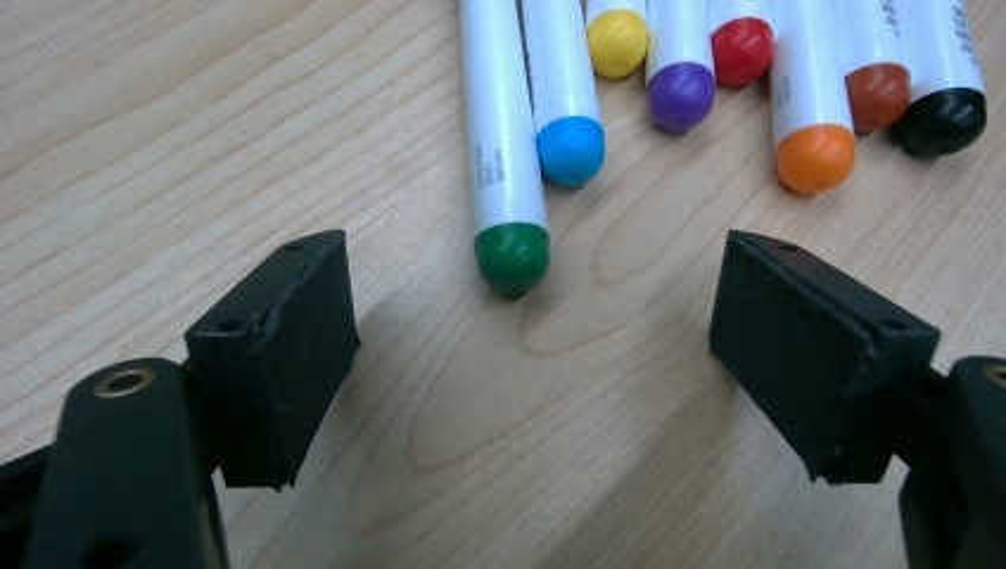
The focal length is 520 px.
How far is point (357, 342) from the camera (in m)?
0.10
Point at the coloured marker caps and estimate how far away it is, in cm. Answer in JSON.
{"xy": [516, 252], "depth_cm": 9.6}
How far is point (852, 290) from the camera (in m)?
0.07
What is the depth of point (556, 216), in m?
0.12
